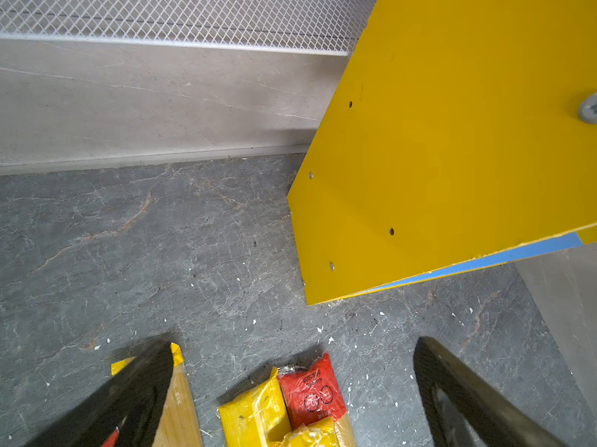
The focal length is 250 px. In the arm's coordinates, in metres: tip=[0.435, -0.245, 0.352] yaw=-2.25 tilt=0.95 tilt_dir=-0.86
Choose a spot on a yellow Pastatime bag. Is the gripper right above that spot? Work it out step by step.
Yellow Pastatime bag: at (254, 416)
Where the gripper would land: (241, 348)
Gap right in the image ~ 0.021 m
Gap up in the image ~ -0.077 m
Image right, in the arm's axes = (cos(yaw), sin(yaw)) = (cos(-2.25), sin(-2.25)) = (-0.628, -0.778)
Image up, in the arm's axes = (-sin(yaw), cos(yaw)) = (0.778, -0.628)
Move = gap right * image right + gap up * image up = 0.021 * (-0.628, -0.778) + (-0.077) * (0.778, -0.628) = (-0.073, 0.032) m
New position = tip + move = (0.435, -0.245) + (-0.073, 0.032) = (0.362, -0.213) m
Length of the move = sqrt((-0.073)**2 + 0.032**2) = 0.080 m
Lined up (within 0.02 m)? 0.080 >= 0.02, so no
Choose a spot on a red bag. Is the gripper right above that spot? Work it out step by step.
Red bag: at (311, 390)
Where the gripper would land: (241, 348)
Gap right in the image ~ 0.101 m
Gap up in the image ~ -0.052 m
Image right, in the arm's axes = (cos(yaw), sin(yaw)) = (cos(-2.25), sin(-2.25)) = (-0.628, -0.778)
Image up, in the arm's axes = (-sin(yaw), cos(yaw)) = (0.778, -0.628)
Move = gap right * image right + gap up * image up = 0.101 * (-0.628, -0.778) + (-0.052) * (0.778, -0.628) = (-0.104, -0.046) m
New position = tip + move = (0.435, -0.245) + (-0.104, -0.046) = (0.331, -0.291) m
Length of the move = sqrt((-0.104)**2 + (-0.046)**2) = 0.114 m
Lined up (within 0.02 m)? 0.114 >= 0.02, so no
